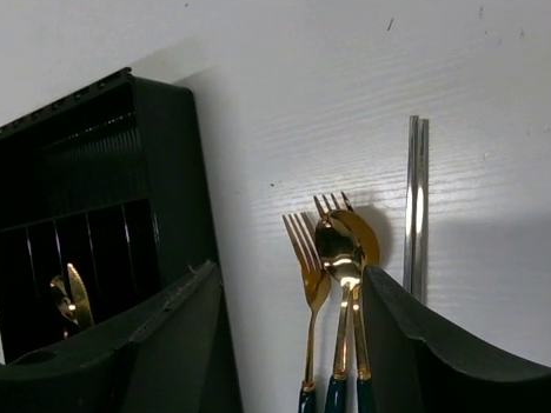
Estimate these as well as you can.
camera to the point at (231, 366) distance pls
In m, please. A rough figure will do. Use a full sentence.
Relative to the camera, the point at (231, 366) sits at a depth of 0.32 m.
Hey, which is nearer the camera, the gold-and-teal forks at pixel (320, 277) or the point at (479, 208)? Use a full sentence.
The nearer to the camera, of the gold-and-teal forks at pixel (320, 277) and the point at (479, 208), is the point at (479, 208).
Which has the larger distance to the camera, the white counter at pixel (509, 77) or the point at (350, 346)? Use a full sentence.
Given the white counter at pixel (509, 77) and the point at (350, 346), the farther one from the lens is the point at (350, 346).
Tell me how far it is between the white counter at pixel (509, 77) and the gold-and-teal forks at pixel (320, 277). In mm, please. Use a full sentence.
The white counter at pixel (509, 77) and the gold-and-teal forks at pixel (320, 277) sit about 146 mm from each other.
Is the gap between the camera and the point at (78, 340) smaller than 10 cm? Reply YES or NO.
YES.
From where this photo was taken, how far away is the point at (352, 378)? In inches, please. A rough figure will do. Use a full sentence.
The point at (352, 378) appears at a camera distance of 11 in.
